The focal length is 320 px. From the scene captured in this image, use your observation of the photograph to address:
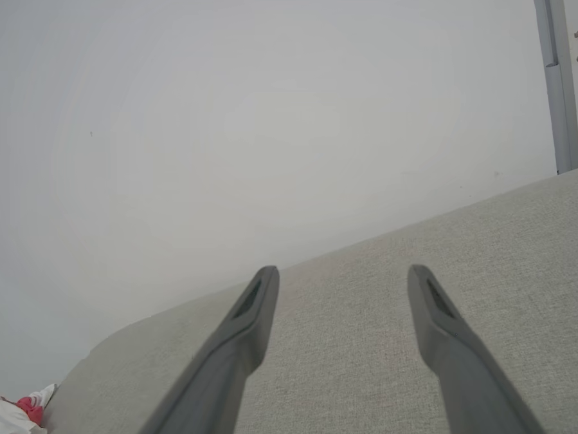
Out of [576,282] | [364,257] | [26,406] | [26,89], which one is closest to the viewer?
[576,282]

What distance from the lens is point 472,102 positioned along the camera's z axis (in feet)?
1.648

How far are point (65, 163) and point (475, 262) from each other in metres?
0.766

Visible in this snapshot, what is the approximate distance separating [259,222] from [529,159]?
536 millimetres

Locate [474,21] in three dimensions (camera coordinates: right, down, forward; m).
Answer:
(0.283, -0.301, 0.449)

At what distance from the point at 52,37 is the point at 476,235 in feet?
2.421

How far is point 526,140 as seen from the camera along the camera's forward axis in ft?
1.672

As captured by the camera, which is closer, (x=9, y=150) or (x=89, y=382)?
(x=89, y=382)

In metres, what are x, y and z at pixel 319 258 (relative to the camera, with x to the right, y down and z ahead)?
(0.047, 0.064, 0.491)

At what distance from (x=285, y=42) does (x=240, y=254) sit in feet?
1.436

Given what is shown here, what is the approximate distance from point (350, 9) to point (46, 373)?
3.901 feet

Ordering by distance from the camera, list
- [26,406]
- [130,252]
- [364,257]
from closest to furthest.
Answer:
[364,257] < [26,406] < [130,252]

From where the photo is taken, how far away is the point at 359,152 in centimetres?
58.0

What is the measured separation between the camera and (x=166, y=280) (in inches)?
32.08

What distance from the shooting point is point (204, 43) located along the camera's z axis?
0.539 meters

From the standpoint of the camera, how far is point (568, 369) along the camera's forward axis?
0.627 feet

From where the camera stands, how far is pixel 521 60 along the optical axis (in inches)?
18.10

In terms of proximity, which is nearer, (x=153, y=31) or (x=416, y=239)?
(x=416, y=239)

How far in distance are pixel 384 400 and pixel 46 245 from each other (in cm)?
87.4

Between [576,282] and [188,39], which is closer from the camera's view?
[576,282]

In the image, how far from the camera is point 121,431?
392 millimetres

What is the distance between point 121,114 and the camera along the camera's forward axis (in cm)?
62.4

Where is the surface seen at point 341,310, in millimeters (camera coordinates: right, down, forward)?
(59, 106, 358)
